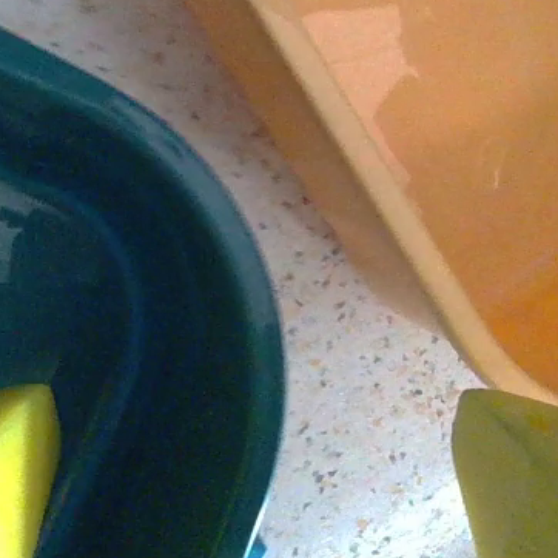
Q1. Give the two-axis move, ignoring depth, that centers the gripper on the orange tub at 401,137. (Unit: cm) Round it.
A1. right by 4 centimetres; up by 1 centimetre

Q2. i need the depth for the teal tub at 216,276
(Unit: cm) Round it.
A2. 10 centimetres

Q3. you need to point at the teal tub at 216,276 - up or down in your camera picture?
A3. up

